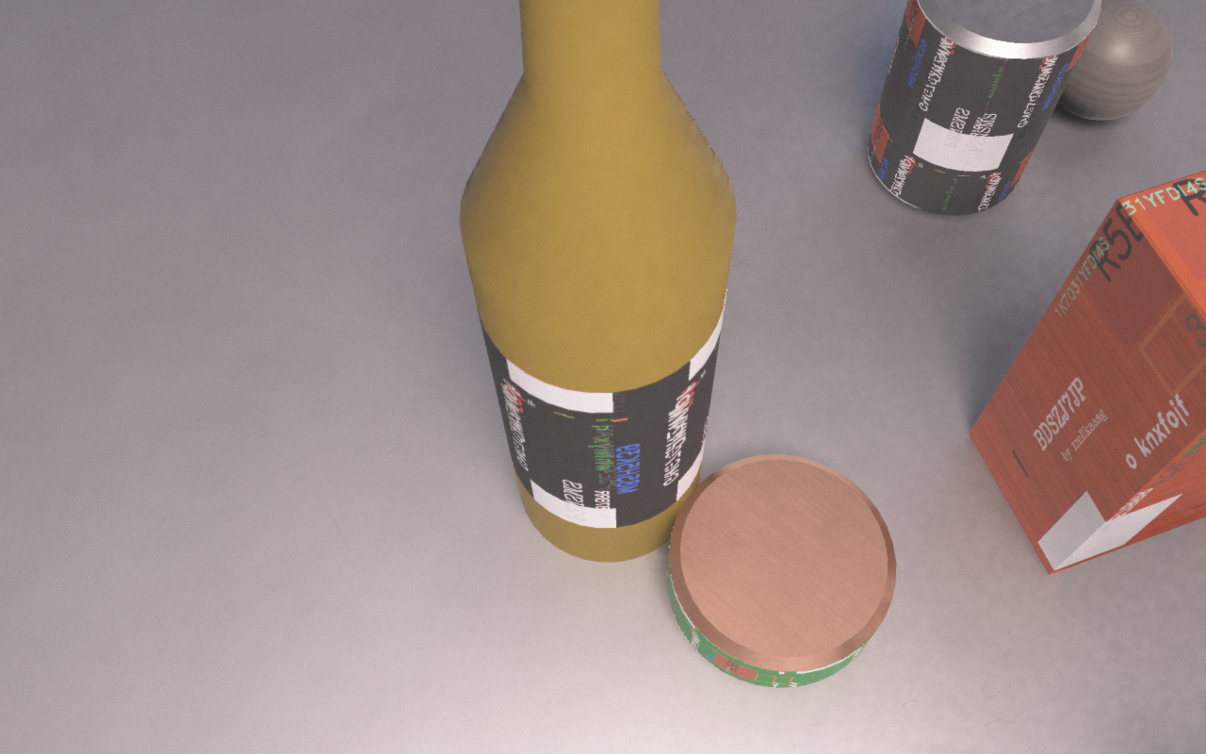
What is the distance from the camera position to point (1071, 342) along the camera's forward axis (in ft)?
1.236

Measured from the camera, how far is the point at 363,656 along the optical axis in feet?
1.428

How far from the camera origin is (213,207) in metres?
0.539

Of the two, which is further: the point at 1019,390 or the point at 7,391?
the point at 7,391

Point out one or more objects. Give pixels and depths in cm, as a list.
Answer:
- can (779, 570): 41.2 cm

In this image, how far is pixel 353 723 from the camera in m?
0.423

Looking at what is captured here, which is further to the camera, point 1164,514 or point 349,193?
point 349,193

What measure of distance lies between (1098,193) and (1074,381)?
0.624 ft

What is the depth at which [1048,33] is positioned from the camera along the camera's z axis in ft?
1.424

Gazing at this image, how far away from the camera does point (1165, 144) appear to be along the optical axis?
1.791 ft

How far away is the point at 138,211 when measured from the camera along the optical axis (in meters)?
0.539

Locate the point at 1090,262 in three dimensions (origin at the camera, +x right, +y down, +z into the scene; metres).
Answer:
(0.154, -0.036, 0.352)

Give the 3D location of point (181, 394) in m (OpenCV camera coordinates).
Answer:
(-0.186, 0.008, 0.492)

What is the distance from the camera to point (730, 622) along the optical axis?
15.87 inches

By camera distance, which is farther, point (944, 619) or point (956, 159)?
point (956, 159)

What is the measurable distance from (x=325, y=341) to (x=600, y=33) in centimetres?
30.7

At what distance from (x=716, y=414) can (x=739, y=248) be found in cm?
8.8

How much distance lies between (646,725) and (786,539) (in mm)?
88
